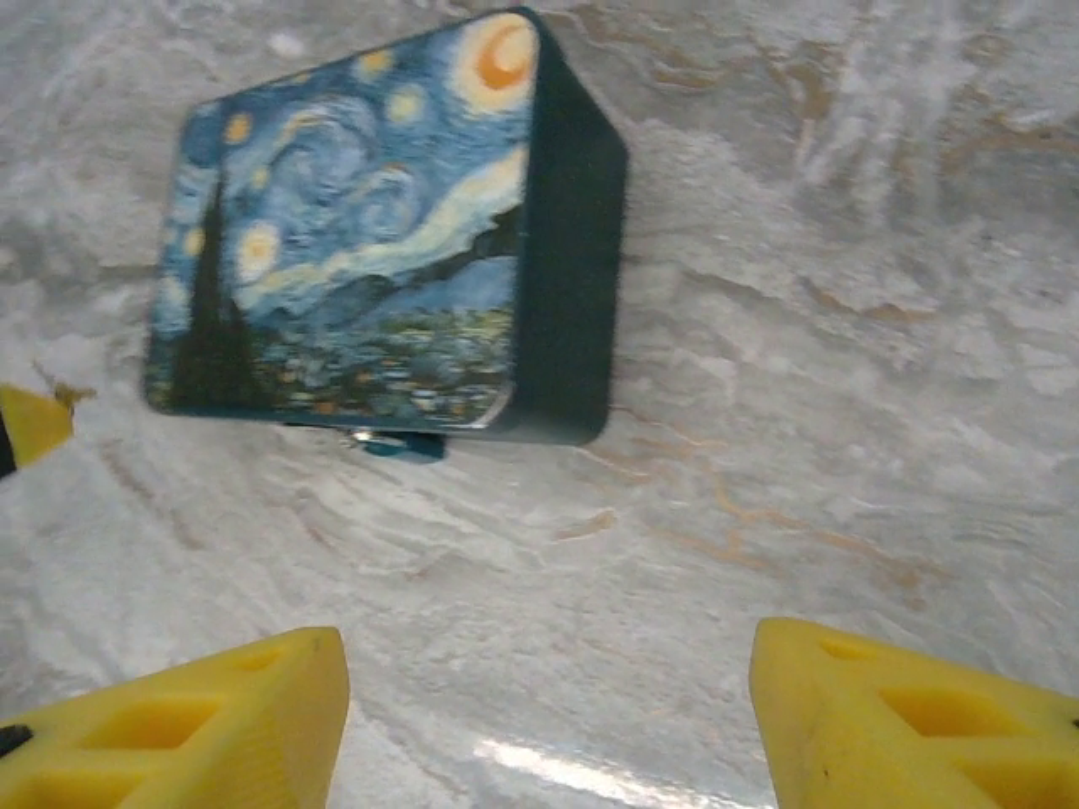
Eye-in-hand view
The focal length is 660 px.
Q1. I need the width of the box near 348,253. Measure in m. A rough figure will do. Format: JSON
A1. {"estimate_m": 0.18}

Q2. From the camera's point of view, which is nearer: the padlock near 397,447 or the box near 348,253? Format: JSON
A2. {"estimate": "box"}

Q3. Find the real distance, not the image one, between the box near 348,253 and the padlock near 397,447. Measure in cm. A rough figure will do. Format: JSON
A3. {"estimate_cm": 8}

